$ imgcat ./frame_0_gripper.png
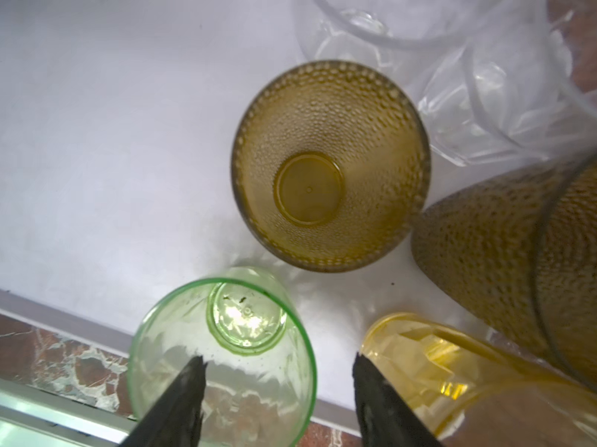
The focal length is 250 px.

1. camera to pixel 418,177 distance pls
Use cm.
9.8
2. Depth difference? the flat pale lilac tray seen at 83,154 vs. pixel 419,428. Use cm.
9.9
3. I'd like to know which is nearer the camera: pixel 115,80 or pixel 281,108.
pixel 281,108
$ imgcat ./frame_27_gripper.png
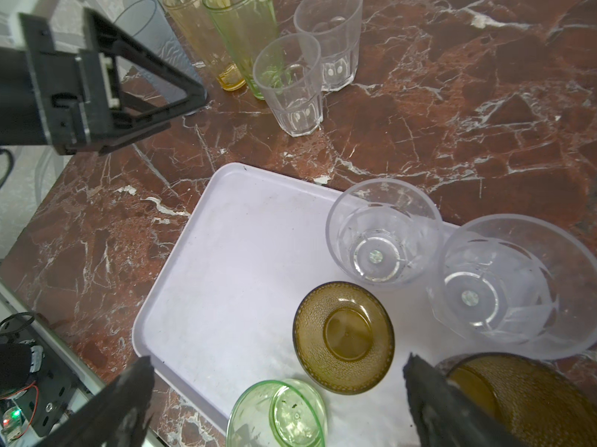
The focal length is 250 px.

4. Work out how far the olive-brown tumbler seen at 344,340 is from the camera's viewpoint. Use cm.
26.0
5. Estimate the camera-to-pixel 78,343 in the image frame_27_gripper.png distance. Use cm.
33.7
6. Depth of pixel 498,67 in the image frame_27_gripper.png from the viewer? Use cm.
33.3
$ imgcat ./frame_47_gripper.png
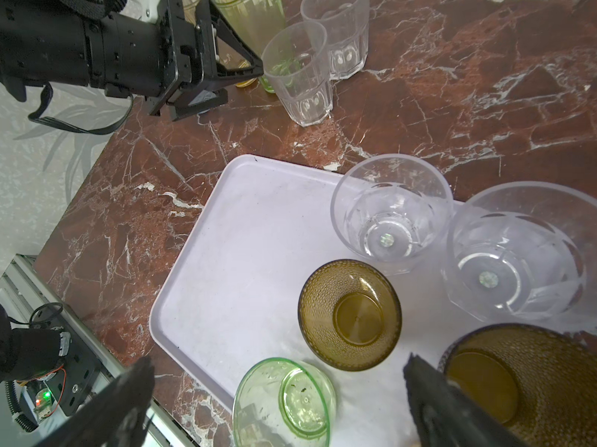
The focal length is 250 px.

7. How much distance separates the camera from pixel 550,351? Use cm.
15.5
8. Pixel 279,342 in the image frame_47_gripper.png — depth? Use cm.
27.3
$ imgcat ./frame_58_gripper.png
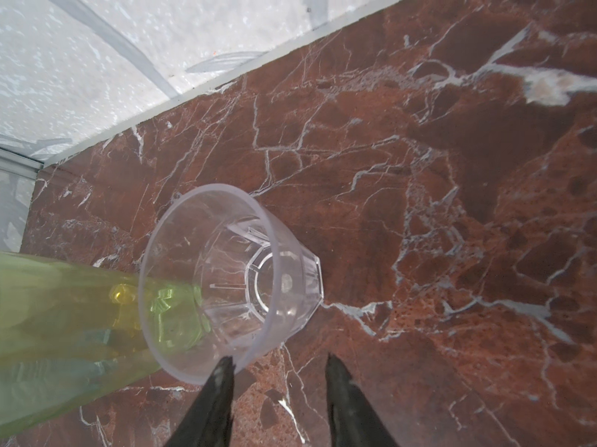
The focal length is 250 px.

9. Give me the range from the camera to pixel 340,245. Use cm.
18.3
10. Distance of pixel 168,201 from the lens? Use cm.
26.4
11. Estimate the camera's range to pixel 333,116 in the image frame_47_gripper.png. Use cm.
36.4
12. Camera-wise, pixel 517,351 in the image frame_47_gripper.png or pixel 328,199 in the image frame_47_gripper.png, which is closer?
pixel 517,351 in the image frame_47_gripper.png
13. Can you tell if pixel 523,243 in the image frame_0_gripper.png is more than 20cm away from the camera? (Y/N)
N
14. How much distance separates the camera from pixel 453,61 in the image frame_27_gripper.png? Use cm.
35.1
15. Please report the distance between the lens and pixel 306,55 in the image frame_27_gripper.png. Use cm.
32.1
